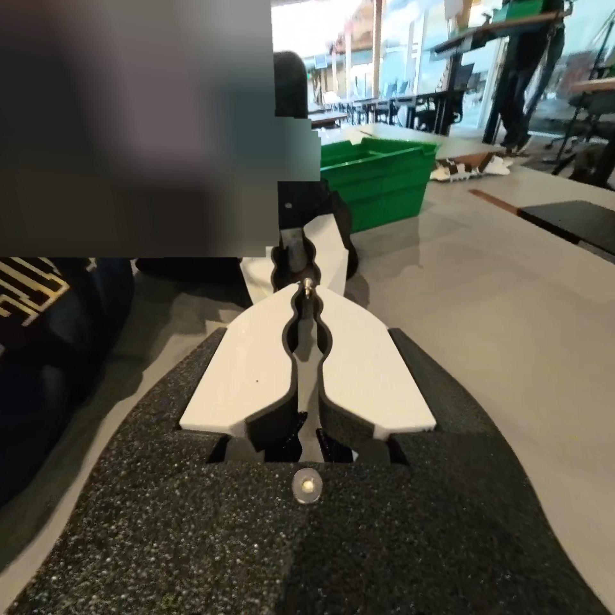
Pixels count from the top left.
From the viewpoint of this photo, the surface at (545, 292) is 0.249 metres away.
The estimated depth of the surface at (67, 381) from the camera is 0.192 metres.
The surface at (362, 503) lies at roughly 0.046 metres from the camera.
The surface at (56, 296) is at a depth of 0.192 metres.
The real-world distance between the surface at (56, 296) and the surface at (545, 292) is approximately 0.421 metres.
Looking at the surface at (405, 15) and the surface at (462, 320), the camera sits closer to the surface at (462, 320).
